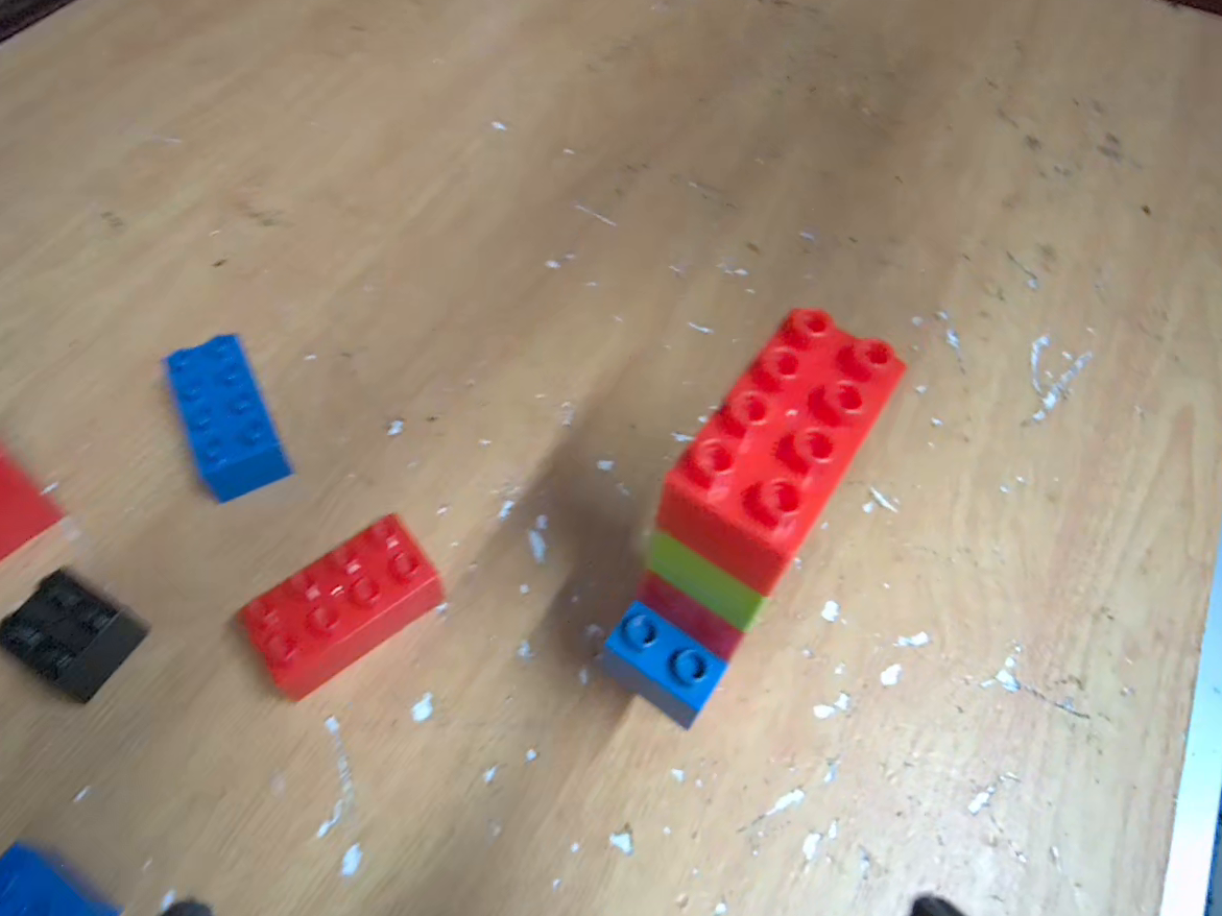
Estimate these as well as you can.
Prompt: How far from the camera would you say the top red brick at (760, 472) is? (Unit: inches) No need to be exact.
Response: The depth is 6 in.

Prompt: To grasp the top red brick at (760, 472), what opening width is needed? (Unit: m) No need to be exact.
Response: roughly 0.03 m

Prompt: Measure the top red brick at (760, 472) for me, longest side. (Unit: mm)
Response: It measures roughly 64 mm.

